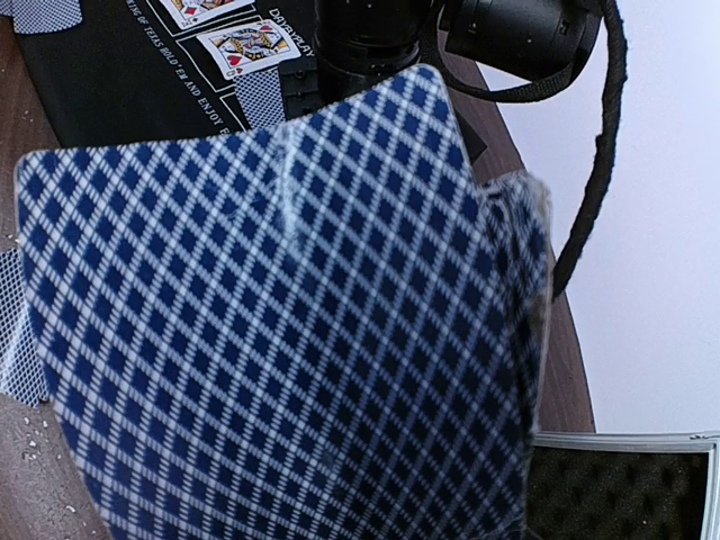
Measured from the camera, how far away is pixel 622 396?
435 mm

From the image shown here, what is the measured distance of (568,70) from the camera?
132mm

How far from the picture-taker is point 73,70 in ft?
0.671

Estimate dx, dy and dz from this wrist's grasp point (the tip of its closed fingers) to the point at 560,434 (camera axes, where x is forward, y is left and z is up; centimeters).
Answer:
(10.5, -11.9, -4.8)

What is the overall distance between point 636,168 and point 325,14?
1.394 ft

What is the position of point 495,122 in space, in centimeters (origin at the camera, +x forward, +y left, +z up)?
(49.2, -18.5, 20.6)

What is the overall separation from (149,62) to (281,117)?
12.6 cm

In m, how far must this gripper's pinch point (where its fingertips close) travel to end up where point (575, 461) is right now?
0.165

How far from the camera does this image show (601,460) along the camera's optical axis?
0.166m

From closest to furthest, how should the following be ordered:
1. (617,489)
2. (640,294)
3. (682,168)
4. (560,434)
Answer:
(617,489) → (560,434) → (682,168) → (640,294)

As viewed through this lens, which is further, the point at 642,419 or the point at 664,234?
the point at 642,419

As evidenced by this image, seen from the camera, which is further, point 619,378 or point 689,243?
point 619,378

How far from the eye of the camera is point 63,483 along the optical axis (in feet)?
0.520

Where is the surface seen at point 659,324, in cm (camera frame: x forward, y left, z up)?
(38.5, -38.0, -7.3)

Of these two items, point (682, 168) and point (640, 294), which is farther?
point (640, 294)

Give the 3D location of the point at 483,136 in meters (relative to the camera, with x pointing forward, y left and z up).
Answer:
(0.462, -0.154, 0.171)

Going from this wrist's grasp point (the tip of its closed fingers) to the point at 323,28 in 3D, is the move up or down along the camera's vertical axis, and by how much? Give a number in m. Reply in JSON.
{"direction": "up", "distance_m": 0.170}

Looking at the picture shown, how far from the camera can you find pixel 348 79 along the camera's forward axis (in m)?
0.180

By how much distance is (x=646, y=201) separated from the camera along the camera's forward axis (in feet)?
1.242

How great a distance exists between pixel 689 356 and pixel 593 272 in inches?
7.02

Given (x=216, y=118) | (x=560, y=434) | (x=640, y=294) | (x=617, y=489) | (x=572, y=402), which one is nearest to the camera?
(x=617, y=489)

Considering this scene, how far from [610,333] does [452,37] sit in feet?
1.532

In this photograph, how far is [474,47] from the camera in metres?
0.141

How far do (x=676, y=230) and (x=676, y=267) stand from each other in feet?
0.150

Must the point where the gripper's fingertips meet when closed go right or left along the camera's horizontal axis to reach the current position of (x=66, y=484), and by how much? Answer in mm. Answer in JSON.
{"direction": "left", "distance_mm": 188}

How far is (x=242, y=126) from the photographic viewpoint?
28.0cm

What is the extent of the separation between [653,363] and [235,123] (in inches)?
21.95
